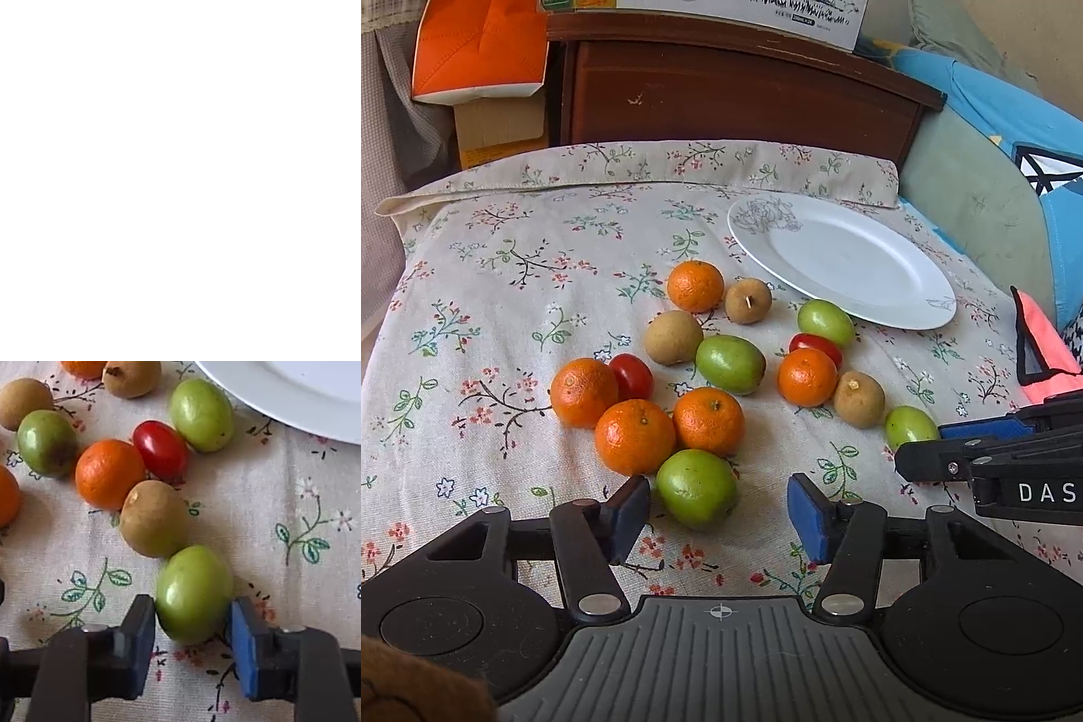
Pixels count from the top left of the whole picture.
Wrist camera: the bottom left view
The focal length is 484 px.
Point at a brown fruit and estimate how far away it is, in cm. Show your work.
Pixel: (155, 518)
Endpoints: (152, 558), (157, 480)
Apparent size = sqrt((157 - 152)**2 + (558 - 480)**2) = 78 px
True size ~ 3.0 cm
Distance from the camera = focal length * true size / apparent size = 484 * 3.0 / 78 = 18.6 cm
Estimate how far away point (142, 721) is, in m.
0.16
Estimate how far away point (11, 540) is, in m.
0.20
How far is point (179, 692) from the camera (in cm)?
16.4
